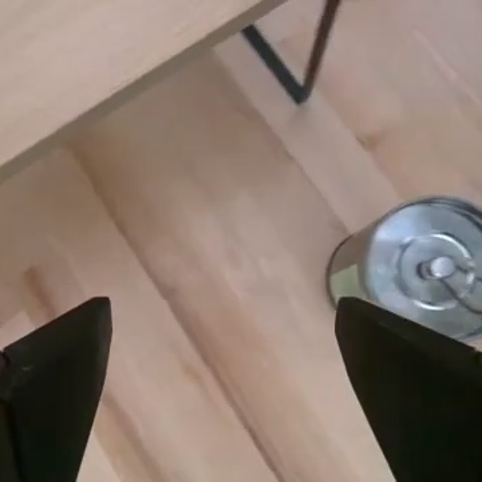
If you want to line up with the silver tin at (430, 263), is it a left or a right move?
Right.
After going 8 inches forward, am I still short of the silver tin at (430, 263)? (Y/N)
N.
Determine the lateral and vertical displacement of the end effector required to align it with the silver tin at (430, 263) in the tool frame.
Right: 4.5 inches, down: 1.2 inches.
